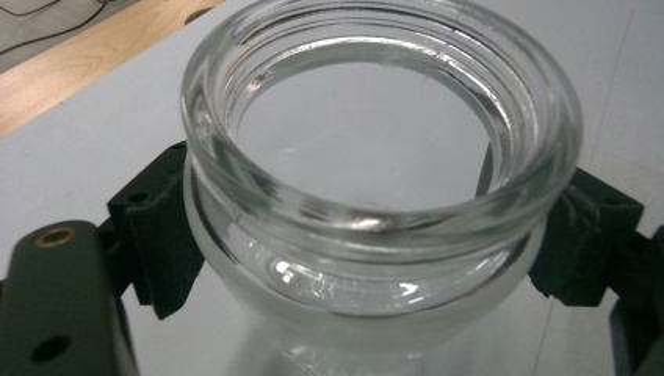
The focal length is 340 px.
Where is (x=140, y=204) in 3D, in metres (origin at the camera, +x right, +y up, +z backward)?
(-0.041, -0.003, -0.072)

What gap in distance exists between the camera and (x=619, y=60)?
25.3cm

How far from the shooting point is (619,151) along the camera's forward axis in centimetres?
20.2

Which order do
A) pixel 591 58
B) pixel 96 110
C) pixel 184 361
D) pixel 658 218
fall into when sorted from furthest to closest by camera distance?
pixel 591 58, pixel 96 110, pixel 658 218, pixel 184 361

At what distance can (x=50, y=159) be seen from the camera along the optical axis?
7.62 inches

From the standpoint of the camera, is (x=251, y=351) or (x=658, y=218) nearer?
(x=251, y=351)

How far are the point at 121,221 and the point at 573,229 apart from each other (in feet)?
0.32

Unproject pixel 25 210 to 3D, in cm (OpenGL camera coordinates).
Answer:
(-15.9, -1.2, -17.5)

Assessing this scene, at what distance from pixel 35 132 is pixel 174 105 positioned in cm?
8.2

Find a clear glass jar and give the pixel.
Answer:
[376,157]

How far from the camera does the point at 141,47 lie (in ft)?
0.95

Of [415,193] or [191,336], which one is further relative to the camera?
[415,193]

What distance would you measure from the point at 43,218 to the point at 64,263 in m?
0.15

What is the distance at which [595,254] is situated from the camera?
72mm

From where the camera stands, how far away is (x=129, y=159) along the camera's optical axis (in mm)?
195

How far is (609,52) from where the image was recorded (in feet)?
0.84

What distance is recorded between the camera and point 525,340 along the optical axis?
14.2 centimetres

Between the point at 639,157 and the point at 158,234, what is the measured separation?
0.835ft
